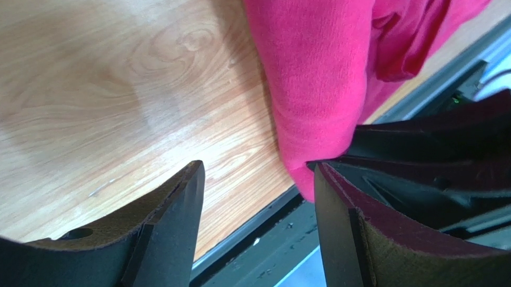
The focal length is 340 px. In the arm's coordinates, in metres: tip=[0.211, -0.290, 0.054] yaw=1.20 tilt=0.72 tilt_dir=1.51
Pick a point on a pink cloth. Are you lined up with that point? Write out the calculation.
Pink cloth: pixel (359, 0)
Where the gripper would land, going straight down: (201, 120)
Gap right in the image ≈ 0.051 m
Gap up in the image ≈ 0.064 m
Image right, in the arm's axes = (cos(yaw), sin(yaw)) = (cos(1.20), sin(1.20)) = (0.362, 0.932)
Image up, in the arm's axes = (-sin(yaw), cos(yaw)) = (-0.932, 0.362)
Move = gap right × image right + gap up × image up = 0.051 × (0.362, 0.932) + 0.064 × (-0.932, 0.362) = (-0.041, 0.071) m
Goal = tip + move = (0.211, -0.290) + (-0.041, 0.071) = (0.170, -0.219) m
Length of the move = √((-0.041)² + 0.071²) = 0.082 m
Lined up (within 0.02 m)? 0.082 ≥ 0.02, so no
